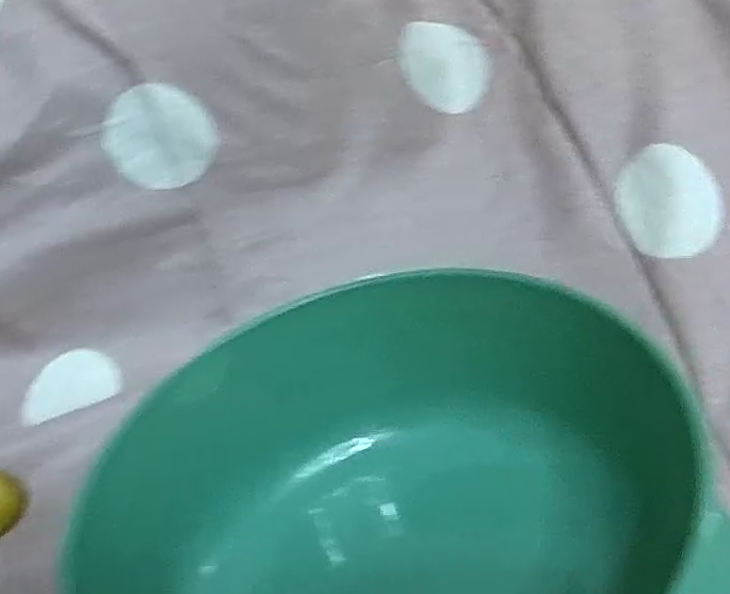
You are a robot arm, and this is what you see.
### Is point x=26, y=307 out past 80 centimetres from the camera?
Nope.

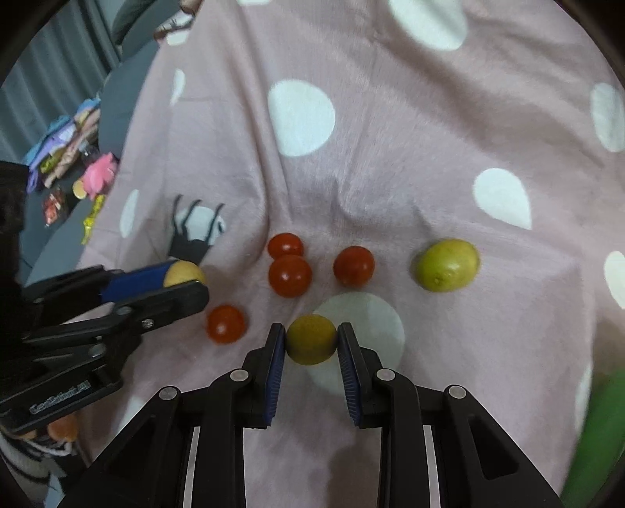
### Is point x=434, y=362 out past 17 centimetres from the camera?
Nope.

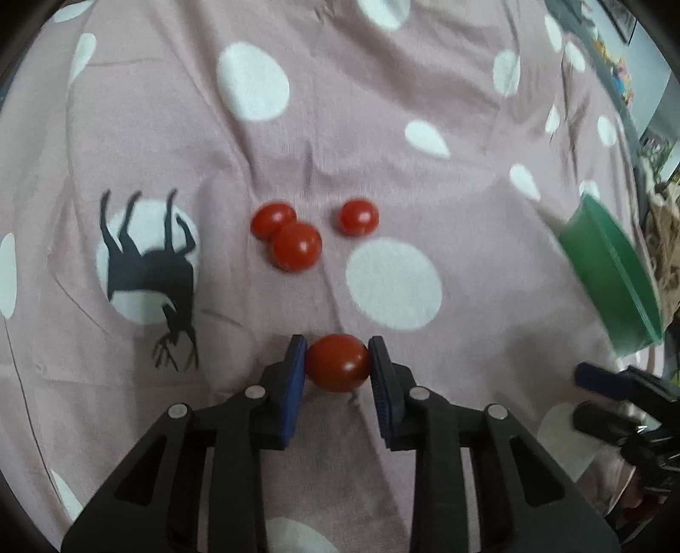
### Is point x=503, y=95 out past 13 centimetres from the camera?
Yep.

